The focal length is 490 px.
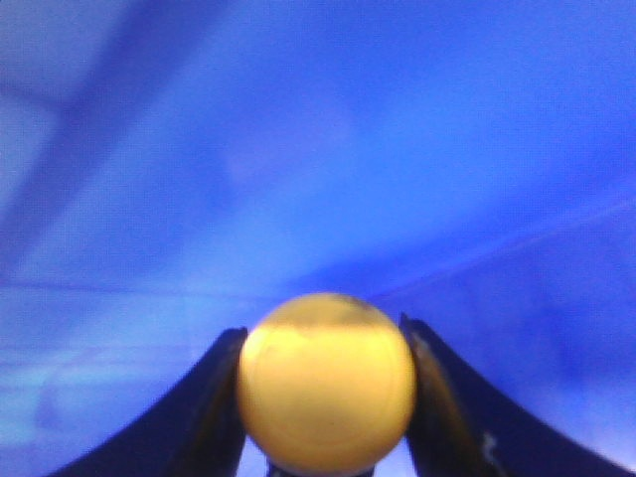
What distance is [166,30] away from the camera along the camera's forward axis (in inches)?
2.37

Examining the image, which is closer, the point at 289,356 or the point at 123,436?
the point at 123,436

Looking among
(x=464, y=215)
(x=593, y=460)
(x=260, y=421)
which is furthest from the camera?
(x=464, y=215)

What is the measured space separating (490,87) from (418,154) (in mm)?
20

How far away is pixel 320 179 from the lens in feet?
0.32

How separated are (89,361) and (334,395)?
152 mm

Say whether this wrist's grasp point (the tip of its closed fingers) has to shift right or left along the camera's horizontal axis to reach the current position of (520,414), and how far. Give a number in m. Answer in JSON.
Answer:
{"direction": "right", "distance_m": 0.028}

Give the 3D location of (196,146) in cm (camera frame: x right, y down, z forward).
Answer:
(-2.0, -1.4, 8.2)

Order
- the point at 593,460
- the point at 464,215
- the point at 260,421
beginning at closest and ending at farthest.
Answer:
the point at 593,460 < the point at 260,421 < the point at 464,215

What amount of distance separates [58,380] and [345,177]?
19.0 cm

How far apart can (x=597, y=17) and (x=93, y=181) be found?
0.08 meters

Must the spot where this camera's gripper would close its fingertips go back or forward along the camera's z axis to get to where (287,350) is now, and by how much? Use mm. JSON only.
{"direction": "back", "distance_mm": 20}

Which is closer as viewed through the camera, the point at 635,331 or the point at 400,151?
the point at 400,151

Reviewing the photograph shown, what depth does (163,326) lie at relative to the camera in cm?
17.7

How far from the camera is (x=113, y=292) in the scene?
0.14 metres

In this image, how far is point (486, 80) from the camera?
0.258 feet

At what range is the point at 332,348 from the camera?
97 mm

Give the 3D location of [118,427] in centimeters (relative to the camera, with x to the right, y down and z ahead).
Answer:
(-9.6, 9.8, 24.2)

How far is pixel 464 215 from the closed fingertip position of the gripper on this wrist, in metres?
0.05

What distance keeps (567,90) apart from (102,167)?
0.08m

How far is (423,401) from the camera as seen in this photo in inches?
3.67

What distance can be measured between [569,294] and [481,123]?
0.253ft

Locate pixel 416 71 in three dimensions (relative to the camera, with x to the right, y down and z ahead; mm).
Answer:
(15, -23, 74)

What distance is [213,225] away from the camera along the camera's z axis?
10.9cm

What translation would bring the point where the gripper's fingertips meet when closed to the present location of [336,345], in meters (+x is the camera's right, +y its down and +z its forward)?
(0.001, -0.008, -0.019)

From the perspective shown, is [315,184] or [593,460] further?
[315,184]

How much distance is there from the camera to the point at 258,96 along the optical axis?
73mm
